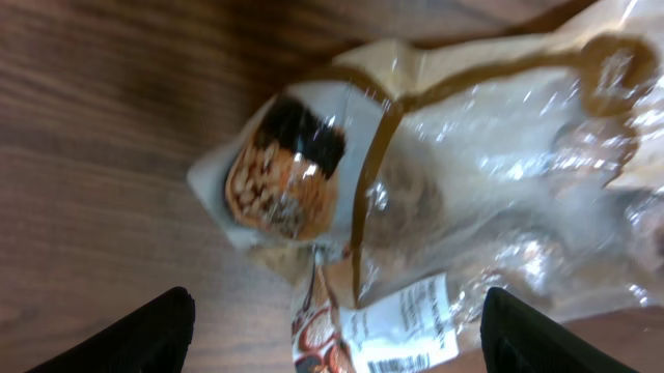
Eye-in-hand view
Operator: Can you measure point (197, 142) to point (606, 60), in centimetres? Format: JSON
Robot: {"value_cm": 12.8}
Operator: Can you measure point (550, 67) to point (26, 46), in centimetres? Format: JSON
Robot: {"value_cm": 15.2}
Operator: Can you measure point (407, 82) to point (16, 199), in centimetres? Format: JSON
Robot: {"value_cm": 14.2}
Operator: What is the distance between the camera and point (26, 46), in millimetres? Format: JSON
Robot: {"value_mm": 96}
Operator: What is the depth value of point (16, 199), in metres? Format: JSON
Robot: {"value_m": 0.120}
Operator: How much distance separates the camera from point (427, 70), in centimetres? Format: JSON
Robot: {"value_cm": 10.1}
